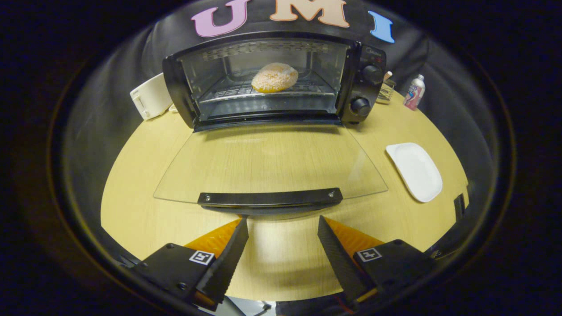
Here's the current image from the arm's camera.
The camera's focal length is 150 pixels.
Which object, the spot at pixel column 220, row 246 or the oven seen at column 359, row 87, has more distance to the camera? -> The oven seen at column 359, row 87, it's more distant.
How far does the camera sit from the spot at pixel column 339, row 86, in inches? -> I'd say 7.5 inches.
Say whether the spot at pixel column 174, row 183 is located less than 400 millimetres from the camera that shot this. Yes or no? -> Yes.
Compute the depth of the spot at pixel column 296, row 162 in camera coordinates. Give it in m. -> The depth is 0.213 metres.
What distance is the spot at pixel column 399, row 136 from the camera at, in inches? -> 10.2 inches or so.
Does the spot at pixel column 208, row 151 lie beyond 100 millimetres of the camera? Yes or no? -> Yes.
